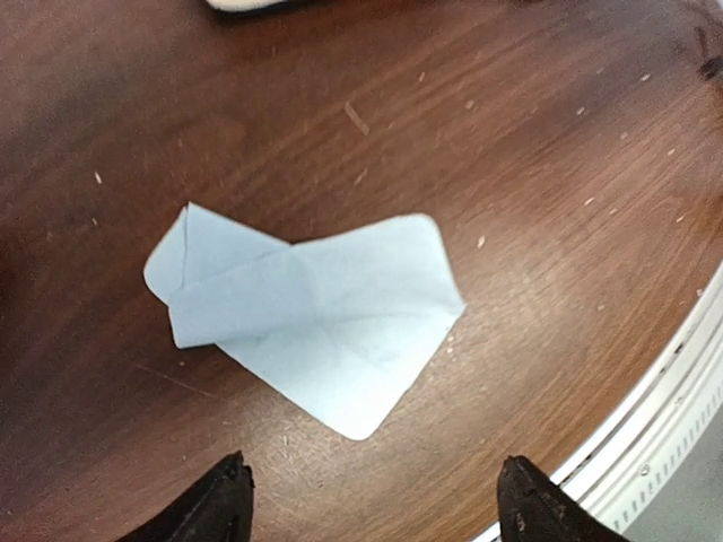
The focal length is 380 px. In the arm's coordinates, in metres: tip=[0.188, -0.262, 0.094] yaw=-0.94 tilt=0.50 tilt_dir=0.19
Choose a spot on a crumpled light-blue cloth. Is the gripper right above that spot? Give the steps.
Crumpled light-blue cloth: pixel (305, 320)
Going straight down, the gripper lands at: (335, 397)
Gap right in the image: about -0.014 m
Gap up in the image: about 0.037 m
Image right, in the arm's axes = (cos(yaw), sin(yaw)) = (cos(-0.94), sin(-0.94)) = (0.590, -0.808)
Image up, in the arm's axes = (-sin(yaw), cos(yaw)) = (0.808, 0.590)
Move = gap right * image right + gap up * image up = -0.014 * (0.590, -0.808) + 0.037 * (0.808, 0.590) = (0.022, 0.033) m
Target = tip + move = (0.188, -0.262) + (0.022, 0.033) = (0.210, -0.229) m
Distance to move = sqrt(0.022^2 + 0.033^2) = 0.040 m
Lined up (within 0.02 m)? 0.040 >= 0.02, so no
